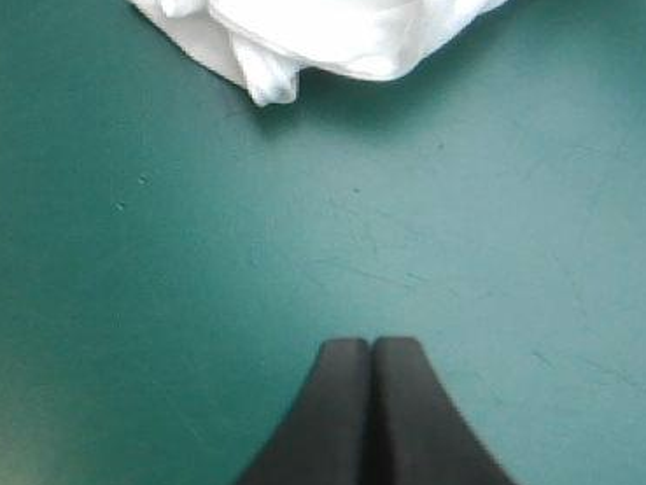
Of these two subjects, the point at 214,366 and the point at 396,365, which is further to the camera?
the point at 214,366

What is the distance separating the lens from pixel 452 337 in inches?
13.74

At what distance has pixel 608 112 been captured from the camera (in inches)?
14.21

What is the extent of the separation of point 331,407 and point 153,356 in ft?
0.86

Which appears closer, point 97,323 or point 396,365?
point 396,365

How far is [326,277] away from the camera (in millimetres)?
353

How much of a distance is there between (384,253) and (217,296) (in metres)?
0.07

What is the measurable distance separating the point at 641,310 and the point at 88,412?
0.729 feet

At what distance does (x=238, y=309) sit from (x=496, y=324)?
104 millimetres

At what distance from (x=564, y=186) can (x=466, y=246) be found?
0.05 m

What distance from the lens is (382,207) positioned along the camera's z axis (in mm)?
356

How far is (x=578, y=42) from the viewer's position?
365 millimetres

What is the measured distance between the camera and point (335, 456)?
0.09 metres

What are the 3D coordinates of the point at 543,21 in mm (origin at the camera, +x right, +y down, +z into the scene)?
(96, -96, 366)

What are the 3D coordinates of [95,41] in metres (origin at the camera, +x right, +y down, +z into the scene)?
(-0.096, -0.085, 0.366)

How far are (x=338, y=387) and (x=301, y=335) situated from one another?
25.0 centimetres

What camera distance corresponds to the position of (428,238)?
354 millimetres

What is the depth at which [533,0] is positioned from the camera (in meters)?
0.37

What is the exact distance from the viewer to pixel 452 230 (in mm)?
355

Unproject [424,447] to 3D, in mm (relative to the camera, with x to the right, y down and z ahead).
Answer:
(10, 20, 88)
